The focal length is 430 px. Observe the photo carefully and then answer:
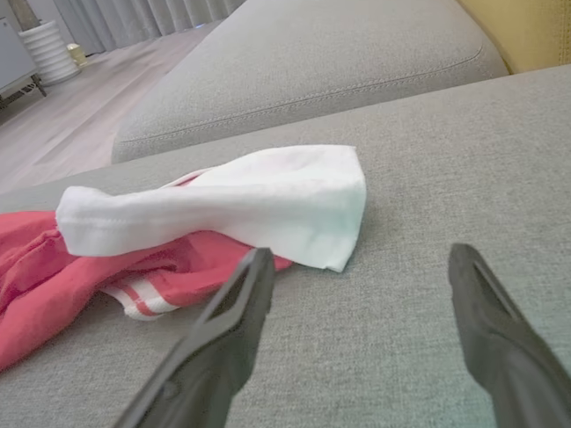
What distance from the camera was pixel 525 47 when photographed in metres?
0.487

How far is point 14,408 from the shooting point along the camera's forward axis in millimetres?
194

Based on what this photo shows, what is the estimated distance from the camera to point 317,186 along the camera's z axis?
19.4 cm

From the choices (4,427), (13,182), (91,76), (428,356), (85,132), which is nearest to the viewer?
(428,356)

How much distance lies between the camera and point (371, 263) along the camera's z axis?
186 mm

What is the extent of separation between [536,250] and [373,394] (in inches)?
3.42

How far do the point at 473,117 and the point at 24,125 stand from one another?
272.3cm

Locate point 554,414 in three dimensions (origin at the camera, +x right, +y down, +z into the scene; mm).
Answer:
(41, 31, 59)

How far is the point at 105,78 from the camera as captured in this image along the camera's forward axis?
294.2 cm

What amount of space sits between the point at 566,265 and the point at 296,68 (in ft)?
1.598

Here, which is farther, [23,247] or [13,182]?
[13,182]

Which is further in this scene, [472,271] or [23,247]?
[23,247]

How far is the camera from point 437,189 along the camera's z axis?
212 mm

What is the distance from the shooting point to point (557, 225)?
0.548ft

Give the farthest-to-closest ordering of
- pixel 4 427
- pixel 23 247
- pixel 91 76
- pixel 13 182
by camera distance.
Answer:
pixel 91 76 → pixel 13 182 → pixel 23 247 → pixel 4 427

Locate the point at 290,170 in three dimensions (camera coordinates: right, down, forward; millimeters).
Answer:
(3, -20, 210)

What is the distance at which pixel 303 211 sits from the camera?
194mm

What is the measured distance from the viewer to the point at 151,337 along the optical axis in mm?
197

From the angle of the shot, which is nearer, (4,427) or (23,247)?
(4,427)

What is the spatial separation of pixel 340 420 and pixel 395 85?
1.478 feet

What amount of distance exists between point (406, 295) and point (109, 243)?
0.128 m

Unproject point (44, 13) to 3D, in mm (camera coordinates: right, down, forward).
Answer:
(-1857, -1561, 3690)

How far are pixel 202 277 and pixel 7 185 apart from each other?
1.852m
